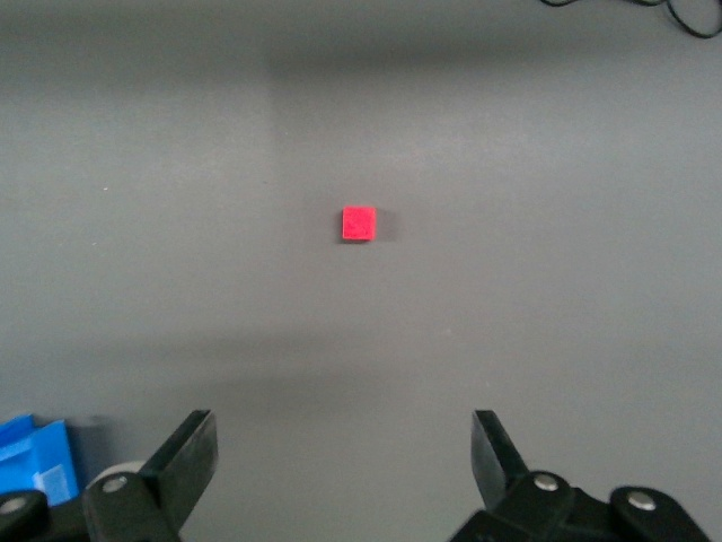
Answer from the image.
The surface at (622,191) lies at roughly 519 mm from the camera.
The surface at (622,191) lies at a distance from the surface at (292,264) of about 407 mm.
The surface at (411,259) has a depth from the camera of 535 mm.
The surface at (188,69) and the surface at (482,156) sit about 359 mm from each other.
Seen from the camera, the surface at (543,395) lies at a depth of 557 mm.
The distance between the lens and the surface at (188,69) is 506 mm.
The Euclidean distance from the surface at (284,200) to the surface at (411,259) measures 169 mm.
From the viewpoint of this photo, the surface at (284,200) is 527 mm away.
